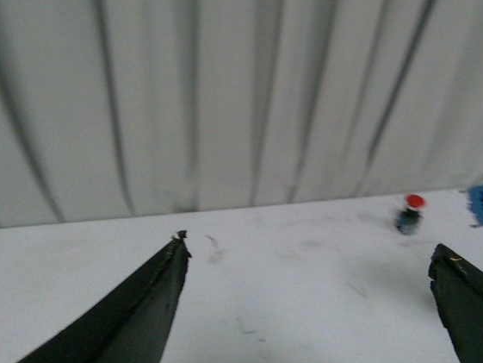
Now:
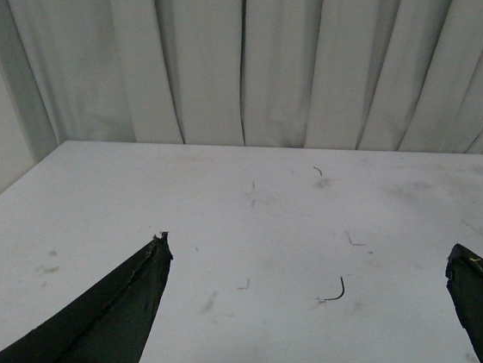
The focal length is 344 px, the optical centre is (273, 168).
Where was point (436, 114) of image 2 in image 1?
[320, 170]
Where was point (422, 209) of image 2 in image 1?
[311, 274]
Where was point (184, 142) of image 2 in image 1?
[60, 220]
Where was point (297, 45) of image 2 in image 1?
[175, 121]
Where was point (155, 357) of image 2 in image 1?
out of view
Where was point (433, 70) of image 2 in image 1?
[312, 135]
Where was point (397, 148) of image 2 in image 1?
[289, 201]
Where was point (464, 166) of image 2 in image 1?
[350, 214]
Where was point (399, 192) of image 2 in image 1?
[290, 256]
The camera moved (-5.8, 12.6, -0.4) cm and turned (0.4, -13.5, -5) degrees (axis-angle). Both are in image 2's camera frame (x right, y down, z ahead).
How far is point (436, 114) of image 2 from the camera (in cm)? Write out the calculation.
In image 1: (320, 170)
Lens distortion: small
Corrected for the turn = (320, 170) rotated by (-0.4, 13.5, 5) degrees = (406, 181)
Parallax in y = 181 - 114 = 67 px
Pixels from centre = 181 - 168 = 13 px
Depth = (focal length * move down - pixels from centre * move ahead) / parallax = (344 * 12.6 - 13 * (-0.4)) / 67 = (4334.4 - (-5.2)) / 67 = 4339.6 / 67 = 64.8 cm
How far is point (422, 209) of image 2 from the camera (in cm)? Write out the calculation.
In image 1: (311, 274)
Lens distortion: small
Corrected for the turn = (311, 274) rotated by (-0.4, 13.5, 5) degrees = (387, 289)
Parallax in y = 289 - 209 = 80 px
Pixels from centre = 289 - 168 = 121 px
Depth = (focal length * move down - pixels from centre * move ahead) / parallax = (344 * 12.6 - 121 * (-0.4)) / 80 = (4334.4 - (-48.4)) / 80 = 4382.8 / 80 = 54.8 cm
